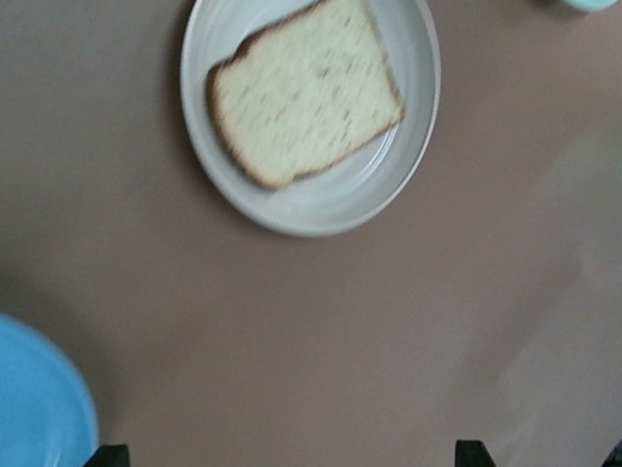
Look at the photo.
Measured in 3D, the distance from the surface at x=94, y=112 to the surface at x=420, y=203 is 265 mm.
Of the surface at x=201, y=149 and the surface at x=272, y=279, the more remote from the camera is the surface at x=272, y=279.
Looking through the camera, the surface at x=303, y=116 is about 368 mm away.
